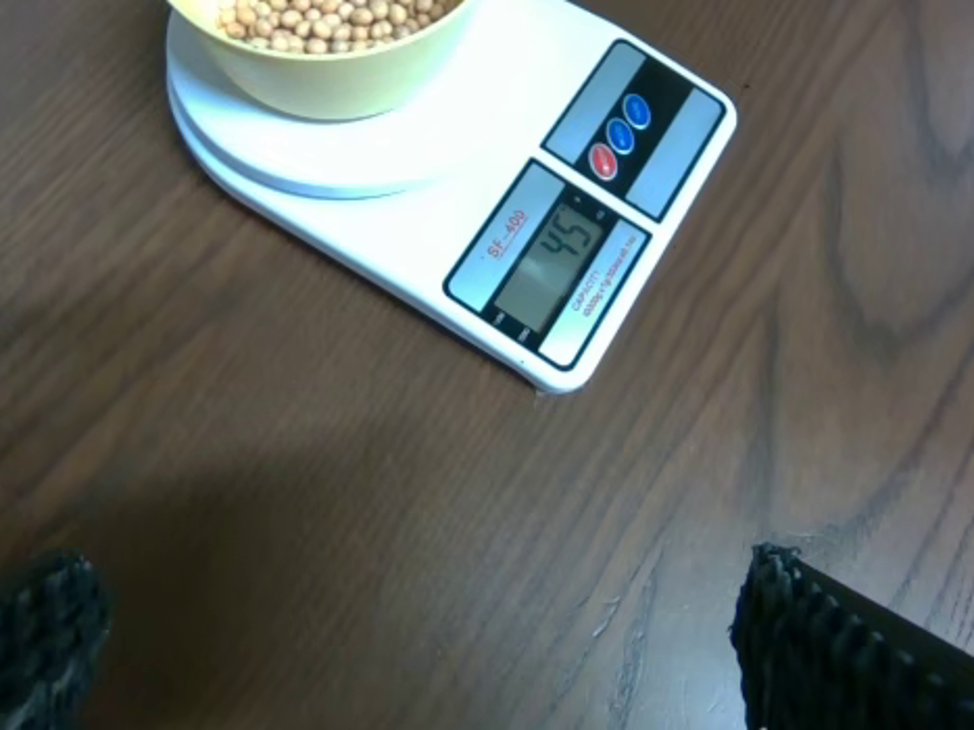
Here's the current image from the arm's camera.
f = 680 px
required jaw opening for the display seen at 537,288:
20 mm
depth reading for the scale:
255 mm
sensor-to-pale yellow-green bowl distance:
216 mm
